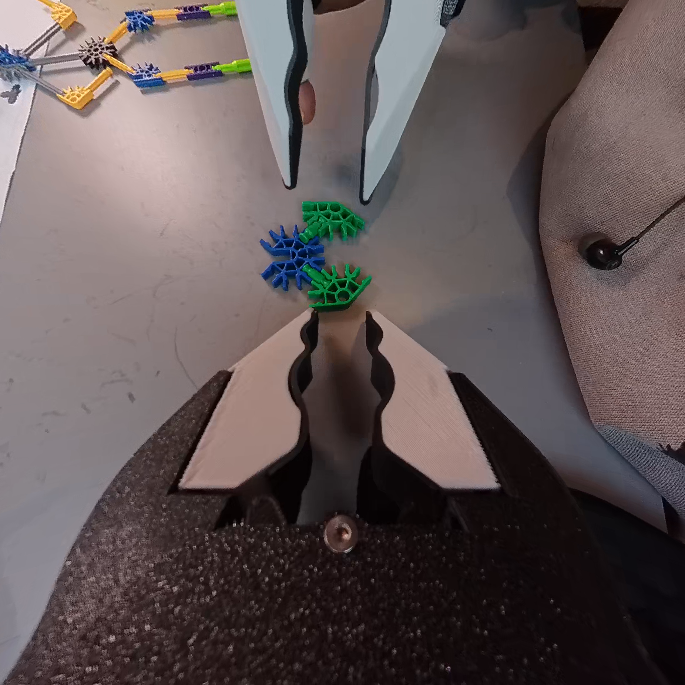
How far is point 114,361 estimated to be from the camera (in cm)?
15.5

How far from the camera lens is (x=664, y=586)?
0.379ft

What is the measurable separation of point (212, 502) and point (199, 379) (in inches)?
4.14

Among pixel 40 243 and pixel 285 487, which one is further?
pixel 40 243

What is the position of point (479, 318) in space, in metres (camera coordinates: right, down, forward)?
(0.076, -0.013, 0.163)

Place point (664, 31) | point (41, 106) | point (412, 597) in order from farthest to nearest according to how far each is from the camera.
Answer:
point (41, 106)
point (664, 31)
point (412, 597)

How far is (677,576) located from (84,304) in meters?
0.299

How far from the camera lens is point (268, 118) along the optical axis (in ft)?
0.445

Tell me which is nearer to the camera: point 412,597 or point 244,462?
point 412,597

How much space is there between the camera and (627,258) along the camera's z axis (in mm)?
131

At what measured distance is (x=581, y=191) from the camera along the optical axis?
14.6cm

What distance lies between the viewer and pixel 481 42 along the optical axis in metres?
0.212

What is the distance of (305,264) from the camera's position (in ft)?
0.536

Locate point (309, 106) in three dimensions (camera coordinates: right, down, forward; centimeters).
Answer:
(-1.8, -12.8, 16.4)

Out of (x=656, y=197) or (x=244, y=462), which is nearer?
(x=244, y=462)

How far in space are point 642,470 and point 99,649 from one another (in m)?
0.198

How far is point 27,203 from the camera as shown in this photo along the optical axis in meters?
0.177

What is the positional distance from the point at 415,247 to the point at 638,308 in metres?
0.105

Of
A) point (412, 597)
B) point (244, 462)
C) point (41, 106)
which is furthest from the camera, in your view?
point (41, 106)

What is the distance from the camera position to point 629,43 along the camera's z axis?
0.130 m

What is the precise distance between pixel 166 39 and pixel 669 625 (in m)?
0.414

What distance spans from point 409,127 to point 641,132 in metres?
0.119

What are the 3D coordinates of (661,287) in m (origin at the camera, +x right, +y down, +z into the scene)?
(0.132, -0.022, 0.121)
